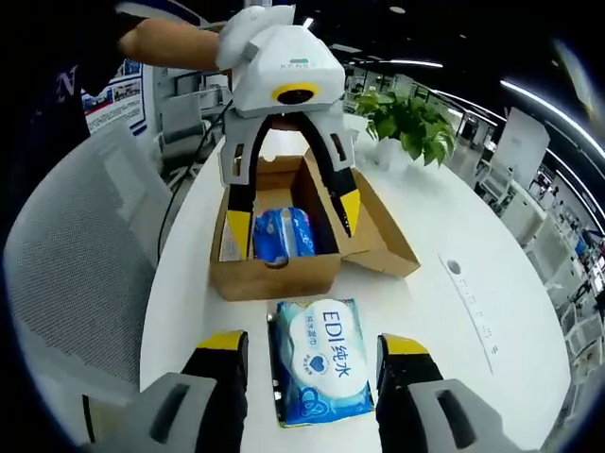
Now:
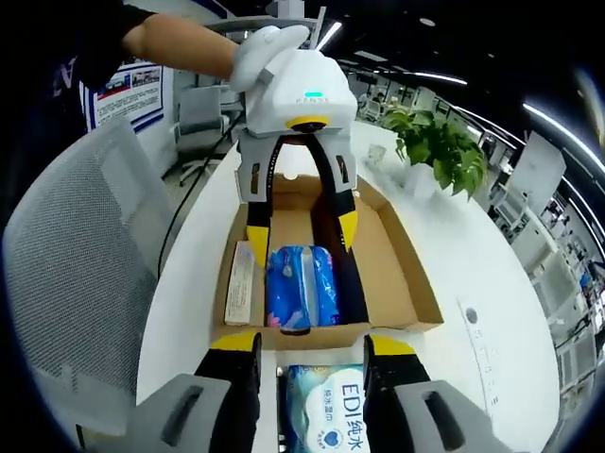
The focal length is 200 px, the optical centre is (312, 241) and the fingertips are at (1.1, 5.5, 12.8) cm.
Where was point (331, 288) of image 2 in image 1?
[308, 239]
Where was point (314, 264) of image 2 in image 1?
[293, 222]
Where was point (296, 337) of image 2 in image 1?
[278, 271]
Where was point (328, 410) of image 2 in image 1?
[311, 334]
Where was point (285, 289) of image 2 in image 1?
[269, 242]
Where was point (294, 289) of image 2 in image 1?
[276, 239]
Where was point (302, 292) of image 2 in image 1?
[282, 241]
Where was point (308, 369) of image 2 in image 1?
[292, 303]
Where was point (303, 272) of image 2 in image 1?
[284, 228]
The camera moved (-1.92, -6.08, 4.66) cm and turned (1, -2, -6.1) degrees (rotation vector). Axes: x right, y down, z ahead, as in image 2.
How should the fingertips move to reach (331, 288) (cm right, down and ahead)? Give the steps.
Match in image 1: (308, 239)
Lens distortion: small
Without the rotation = (308, 239) rotated by (-1, 2, 6.1) degrees = (315, 242)
Parallax in y = 242 - 288 = -46 px
Pixels from centre = 242 - 241 = 1 px
Depth = (focal length * move down - pixels from centre * move ahead) / parallax = (200 * (-6.08) - 1 * 4.66) / (-46) = (-1216 - 4.66) / (-46) = -1220.66 / (-46) = 26.5 cm
Right of the camera = (x - centre x) * depth / focal length = (331 - 312) * 26.5 / 200 = 2.5 cm
Down from the camera = (y - centre y) * depth / focal length = (288 - 241) * 26.5 / 200 = 6.2 cm
Offset = (right, down, depth) - fingertips = (2.5, 6.2, 26.5) - (1.1, 5.5, 12.8) = (1.4, 0.7, 13.7) cm
Between the fingers? no
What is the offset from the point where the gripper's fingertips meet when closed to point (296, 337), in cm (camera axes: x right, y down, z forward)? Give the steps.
Match in image 1: (278, 271)
Lens distortion: too large to triangulate
Estimated depth: about 18.3 cm
Right of the camera: about -1.6 cm
Down from the camera: about 9.5 cm
Offset = (right, down, depth) - fingertips = (-1.6, 9.5, 18.3) - (1.1, 5.5, 12.8) = (-2.7, 4.0, 5.5) cm
Between the fingers? no
